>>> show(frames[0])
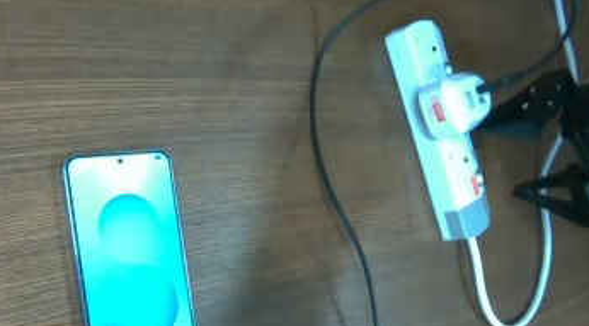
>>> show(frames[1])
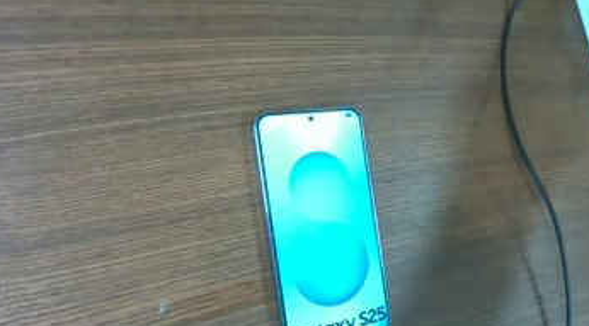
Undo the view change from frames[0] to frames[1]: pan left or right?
Right
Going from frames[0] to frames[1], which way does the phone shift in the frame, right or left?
Right
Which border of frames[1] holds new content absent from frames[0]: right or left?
Left
